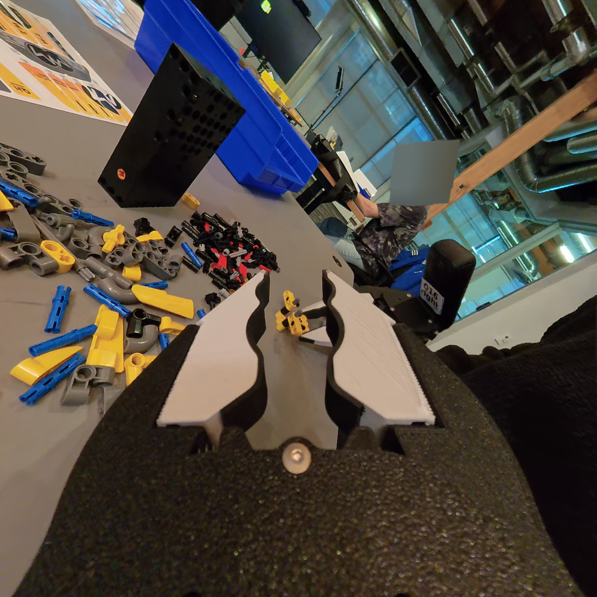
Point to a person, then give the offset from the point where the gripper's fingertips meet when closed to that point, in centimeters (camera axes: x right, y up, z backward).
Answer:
(387, 239), offset (67.5, 43.3, -173.9)

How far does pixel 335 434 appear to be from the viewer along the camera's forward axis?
22.1 centimetres

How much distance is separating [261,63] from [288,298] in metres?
6.078

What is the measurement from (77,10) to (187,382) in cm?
51.2

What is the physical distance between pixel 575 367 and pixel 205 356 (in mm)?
299

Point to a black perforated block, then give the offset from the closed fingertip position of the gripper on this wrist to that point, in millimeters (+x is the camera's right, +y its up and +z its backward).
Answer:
(171,135), offset (-81, 89, -6)

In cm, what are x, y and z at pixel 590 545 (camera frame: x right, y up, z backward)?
(16.5, -14.0, -14.2)

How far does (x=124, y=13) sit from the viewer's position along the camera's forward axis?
0.452 m

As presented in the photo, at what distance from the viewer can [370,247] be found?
192.8 cm

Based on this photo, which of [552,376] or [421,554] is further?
[552,376]

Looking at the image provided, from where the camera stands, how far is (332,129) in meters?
2.326

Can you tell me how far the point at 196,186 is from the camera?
289 mm

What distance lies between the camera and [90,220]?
149 millimetres

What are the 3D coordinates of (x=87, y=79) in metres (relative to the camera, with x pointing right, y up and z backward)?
(-0.206, 0.214, -0.244)

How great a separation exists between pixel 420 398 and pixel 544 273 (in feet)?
16.468

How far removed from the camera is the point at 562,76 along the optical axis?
8.195 ft

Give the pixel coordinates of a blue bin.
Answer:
[245,106]

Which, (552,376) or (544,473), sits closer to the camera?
(544,473)

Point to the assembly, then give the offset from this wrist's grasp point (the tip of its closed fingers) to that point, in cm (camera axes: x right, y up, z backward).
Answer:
(290,320), offset (-0.8, -3.6, -9.6)

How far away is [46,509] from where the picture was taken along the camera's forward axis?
0.274 ft

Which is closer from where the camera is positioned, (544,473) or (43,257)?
(43,257)
